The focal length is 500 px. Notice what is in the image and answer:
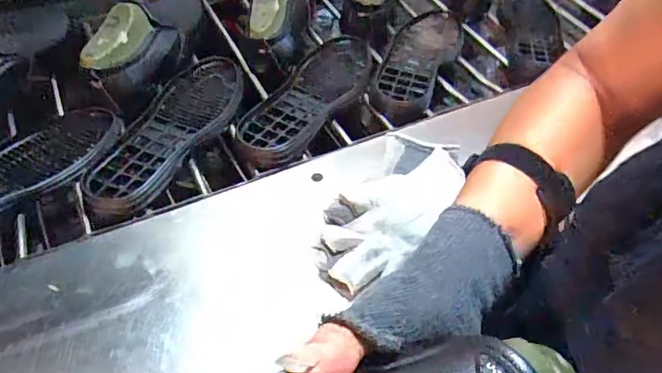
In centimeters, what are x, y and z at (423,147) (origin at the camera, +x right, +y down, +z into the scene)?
(10.9, -4.6, 58.0)

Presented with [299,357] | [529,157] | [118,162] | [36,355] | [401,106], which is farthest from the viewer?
[401,106]

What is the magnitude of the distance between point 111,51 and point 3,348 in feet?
1.235

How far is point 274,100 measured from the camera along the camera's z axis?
678 mm

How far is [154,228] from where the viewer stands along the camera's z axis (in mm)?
504

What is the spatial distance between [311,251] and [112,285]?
18.7 centimetres

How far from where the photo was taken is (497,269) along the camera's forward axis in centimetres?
30.9

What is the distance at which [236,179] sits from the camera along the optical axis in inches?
23.66

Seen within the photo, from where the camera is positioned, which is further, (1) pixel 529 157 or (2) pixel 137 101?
(2) pixel 137 101

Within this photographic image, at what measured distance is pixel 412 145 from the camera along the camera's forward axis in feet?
1.907

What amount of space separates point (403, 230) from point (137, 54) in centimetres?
41.6

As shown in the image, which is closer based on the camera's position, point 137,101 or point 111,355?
point 111,355

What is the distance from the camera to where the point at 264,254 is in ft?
1.598

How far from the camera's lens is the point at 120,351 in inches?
16.81

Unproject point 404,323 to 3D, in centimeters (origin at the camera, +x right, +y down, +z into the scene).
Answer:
(3.6, 6.7, 24.3)

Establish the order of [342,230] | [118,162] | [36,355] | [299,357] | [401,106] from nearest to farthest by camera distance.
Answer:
1. [299,357]
2. [36,355]
3. [342,230]
4. [118,162]
5. [401,106]

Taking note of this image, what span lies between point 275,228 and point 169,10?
48.1 cm

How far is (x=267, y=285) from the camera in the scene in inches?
18.64

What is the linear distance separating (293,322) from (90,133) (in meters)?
0.365

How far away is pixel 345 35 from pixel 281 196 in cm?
34.8

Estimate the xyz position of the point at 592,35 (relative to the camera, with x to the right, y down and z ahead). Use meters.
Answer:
(0.194, -0.113, 0.370)

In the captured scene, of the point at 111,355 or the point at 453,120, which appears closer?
the point at 111,355

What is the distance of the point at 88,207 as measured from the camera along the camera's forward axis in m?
0.532
